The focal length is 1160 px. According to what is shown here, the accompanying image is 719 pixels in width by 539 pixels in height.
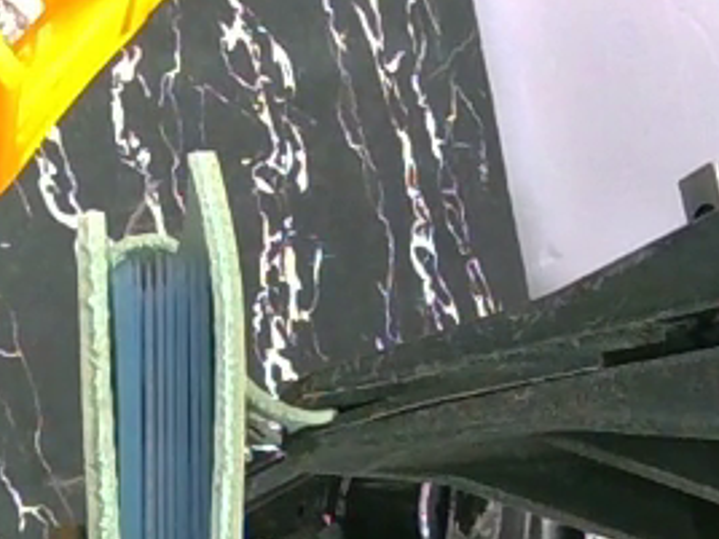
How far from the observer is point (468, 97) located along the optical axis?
2.574ft

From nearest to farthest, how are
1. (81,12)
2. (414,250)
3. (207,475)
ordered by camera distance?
(207,475) < (81,12) < (414,250)

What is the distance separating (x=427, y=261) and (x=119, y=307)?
607 mm

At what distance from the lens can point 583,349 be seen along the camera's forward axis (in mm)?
165

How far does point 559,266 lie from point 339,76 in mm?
248

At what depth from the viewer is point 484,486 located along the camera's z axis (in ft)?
0.61

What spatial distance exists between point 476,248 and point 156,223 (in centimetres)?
28.9

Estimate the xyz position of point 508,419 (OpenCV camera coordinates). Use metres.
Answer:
(0.020, 0.021, 0.164)

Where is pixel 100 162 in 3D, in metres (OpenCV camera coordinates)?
(-0.115, -0.047, 0.514)

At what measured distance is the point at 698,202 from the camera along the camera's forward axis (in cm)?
22.3

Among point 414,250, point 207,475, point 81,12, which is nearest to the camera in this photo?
point 207,475

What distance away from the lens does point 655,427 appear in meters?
0.16

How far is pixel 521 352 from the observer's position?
0.17 m

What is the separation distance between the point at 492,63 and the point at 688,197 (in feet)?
2.03

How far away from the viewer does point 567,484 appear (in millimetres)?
192

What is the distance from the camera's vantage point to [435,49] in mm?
758

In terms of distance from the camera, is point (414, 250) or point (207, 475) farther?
point (414, 250)

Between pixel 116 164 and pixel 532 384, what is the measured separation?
386 mm

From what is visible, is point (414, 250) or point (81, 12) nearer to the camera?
point (81, 12)

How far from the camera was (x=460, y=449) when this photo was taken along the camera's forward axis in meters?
0.17

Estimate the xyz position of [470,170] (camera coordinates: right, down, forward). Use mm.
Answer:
(69, -62, 779)

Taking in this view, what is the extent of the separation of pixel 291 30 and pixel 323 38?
0.03m
